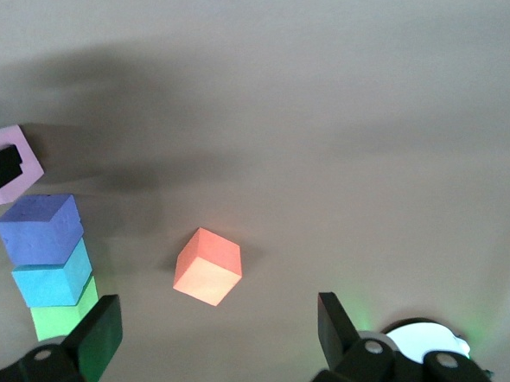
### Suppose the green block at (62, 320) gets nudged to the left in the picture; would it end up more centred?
no

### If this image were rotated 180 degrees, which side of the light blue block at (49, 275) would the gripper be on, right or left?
left

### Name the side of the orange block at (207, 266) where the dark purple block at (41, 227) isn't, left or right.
right

